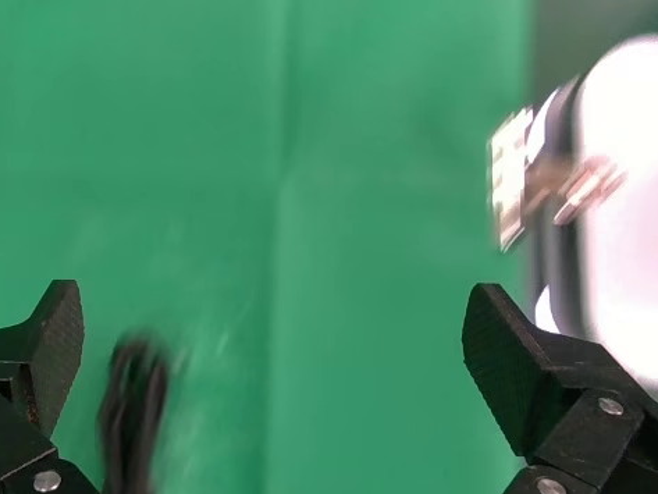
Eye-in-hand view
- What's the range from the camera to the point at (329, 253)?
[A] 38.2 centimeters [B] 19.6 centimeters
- [A]
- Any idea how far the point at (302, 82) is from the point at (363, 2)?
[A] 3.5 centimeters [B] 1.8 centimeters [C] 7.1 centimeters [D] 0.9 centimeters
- [C]
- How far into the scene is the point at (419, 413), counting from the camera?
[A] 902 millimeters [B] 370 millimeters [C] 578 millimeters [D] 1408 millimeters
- [B]
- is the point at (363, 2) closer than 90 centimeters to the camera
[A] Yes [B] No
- [A]
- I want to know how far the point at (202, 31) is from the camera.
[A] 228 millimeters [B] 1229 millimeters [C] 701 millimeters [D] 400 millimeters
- [D]
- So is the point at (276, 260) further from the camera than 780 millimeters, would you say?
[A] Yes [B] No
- [B]
